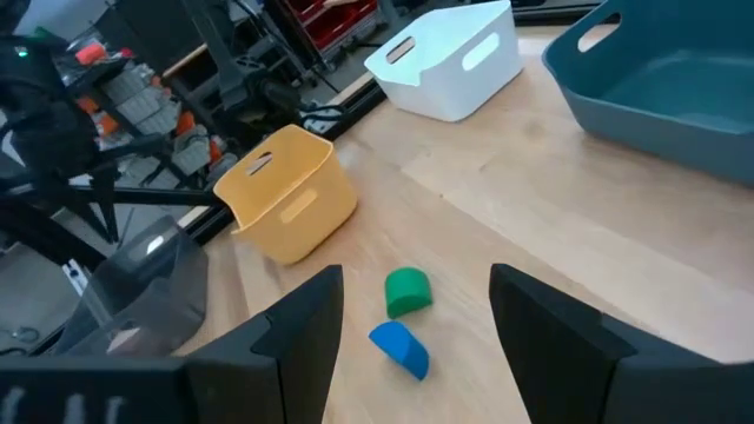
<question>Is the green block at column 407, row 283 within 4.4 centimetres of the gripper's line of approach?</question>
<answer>no</answer>
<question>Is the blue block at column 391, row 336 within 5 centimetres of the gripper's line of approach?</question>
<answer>no</answer>
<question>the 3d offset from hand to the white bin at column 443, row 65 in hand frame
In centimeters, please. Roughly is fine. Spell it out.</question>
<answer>six centimetres to the right, six centimetres up, thirty-five centimetres forward</answer>
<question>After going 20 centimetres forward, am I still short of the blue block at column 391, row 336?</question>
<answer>no</answer>
